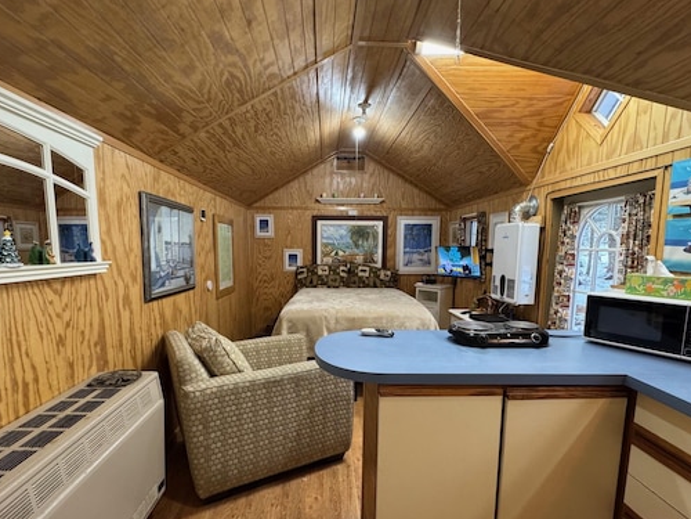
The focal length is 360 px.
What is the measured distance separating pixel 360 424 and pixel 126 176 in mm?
2518

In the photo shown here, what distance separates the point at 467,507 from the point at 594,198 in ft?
7.69

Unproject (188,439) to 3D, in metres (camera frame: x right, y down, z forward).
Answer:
(-0.86, 0.98, 1.86)

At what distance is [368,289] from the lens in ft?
17.0

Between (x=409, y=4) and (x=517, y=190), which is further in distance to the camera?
(x=517, y=190)

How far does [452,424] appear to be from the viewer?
141cm

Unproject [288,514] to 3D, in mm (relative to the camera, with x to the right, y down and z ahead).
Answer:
(-324, 1426, 1901)

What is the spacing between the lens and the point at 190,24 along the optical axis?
4.97ft

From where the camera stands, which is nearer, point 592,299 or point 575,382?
point 575,382

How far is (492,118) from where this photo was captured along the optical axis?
9.84 ft

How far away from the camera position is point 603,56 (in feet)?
5.49

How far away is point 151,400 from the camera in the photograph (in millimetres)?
1805

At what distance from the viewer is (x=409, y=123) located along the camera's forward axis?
377 centimetres

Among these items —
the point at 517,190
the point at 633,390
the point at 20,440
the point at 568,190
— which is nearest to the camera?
the point at 20,440

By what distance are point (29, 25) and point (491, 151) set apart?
312cm

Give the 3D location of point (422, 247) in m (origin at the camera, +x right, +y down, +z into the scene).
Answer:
(1.19, -0.17, 5.75)

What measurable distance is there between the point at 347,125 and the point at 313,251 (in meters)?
2.05

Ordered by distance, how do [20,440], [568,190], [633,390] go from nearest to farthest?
[20,440], [633,390], [568,190]

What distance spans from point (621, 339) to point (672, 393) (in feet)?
2.00

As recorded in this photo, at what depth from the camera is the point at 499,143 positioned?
3185 millimetres

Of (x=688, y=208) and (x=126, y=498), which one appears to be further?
(x=688, y=208)

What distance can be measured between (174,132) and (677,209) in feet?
9.34

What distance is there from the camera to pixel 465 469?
143 cm
